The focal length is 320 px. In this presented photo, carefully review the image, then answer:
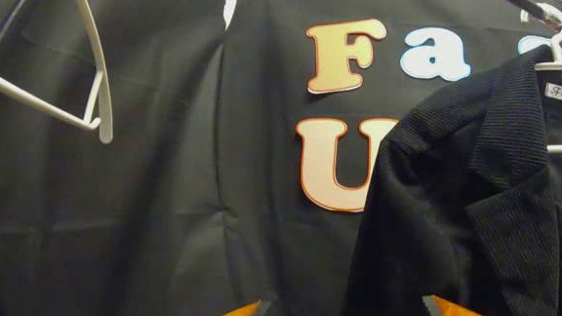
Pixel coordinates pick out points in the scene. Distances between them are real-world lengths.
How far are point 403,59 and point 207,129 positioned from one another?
69.0cm

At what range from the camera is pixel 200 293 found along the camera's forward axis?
85.8cm

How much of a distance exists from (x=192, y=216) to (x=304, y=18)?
877mm

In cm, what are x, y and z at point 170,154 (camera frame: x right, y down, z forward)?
(-33.4, -1.2, 89.6)

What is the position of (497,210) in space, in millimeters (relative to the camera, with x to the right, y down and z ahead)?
(177, 50, 210)

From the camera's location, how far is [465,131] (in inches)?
9.92

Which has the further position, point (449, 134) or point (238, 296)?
point (238, 296)

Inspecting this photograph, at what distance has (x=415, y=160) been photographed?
0.270m

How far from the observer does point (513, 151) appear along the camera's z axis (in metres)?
0.209

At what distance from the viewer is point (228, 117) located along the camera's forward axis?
3.531 ft

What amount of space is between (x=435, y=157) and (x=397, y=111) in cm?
63.2

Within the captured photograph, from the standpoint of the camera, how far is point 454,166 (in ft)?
0.835

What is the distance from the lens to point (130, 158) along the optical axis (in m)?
0.730

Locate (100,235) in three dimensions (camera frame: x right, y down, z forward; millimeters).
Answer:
(-423, 192, 612)

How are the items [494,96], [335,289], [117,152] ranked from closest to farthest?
[494,96]
[117,152]
[335,289]

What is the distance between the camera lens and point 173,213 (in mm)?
891

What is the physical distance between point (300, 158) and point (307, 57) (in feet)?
1.310

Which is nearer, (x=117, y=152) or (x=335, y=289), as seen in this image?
(x=117, y=152)

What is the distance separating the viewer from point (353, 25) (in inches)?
37.79

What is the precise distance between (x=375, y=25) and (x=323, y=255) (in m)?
0.854

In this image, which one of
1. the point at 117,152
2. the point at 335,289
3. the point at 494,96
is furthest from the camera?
the point at 335,289

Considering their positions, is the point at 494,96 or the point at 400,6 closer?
the point at 494,96

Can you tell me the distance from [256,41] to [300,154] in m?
0.539
